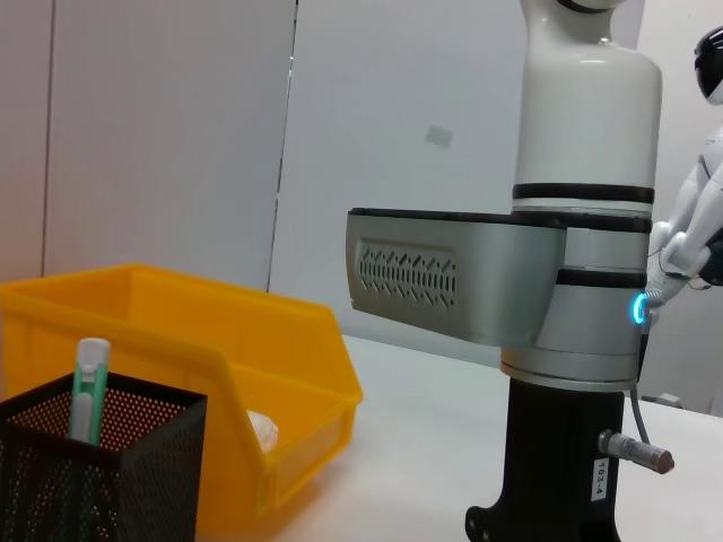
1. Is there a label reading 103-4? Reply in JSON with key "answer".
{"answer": "yes"}
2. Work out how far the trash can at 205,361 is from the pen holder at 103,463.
4.4 inches
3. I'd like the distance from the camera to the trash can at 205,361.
15.1 inches
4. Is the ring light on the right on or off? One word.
On
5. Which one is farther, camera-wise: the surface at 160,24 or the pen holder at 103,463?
the surface at 160,24
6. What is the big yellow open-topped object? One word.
Bin
